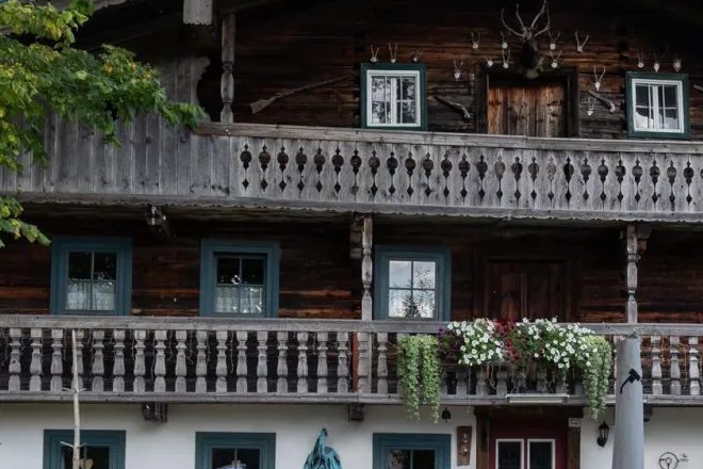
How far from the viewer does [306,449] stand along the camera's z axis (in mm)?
17357

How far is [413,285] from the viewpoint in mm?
18401

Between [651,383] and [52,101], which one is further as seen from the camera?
[651,383]

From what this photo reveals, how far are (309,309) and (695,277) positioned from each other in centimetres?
590

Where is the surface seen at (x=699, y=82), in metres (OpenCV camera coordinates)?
(5.40, -2.37, 18.88)

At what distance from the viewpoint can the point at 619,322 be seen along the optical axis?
17.9 m

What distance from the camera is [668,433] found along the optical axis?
17411mm

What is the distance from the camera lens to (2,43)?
10.2 metres

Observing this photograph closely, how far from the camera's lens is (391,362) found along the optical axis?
653 inches

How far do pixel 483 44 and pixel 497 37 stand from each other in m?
0.26

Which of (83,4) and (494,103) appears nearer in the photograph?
(83,4)

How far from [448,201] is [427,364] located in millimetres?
2310

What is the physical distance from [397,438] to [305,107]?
5.14m

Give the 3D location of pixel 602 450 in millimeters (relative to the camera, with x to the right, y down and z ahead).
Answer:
(3669, 3150, 17517)

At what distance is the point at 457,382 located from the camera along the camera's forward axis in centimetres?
1650

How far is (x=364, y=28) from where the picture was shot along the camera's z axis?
19.0 metres

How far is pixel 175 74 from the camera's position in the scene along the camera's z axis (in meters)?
17.5

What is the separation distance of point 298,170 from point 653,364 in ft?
18.3

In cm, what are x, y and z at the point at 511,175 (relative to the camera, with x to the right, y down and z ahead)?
(223, -82, 1702)

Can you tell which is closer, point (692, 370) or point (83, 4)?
point (83, 4)

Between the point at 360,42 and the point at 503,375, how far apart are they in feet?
18.6
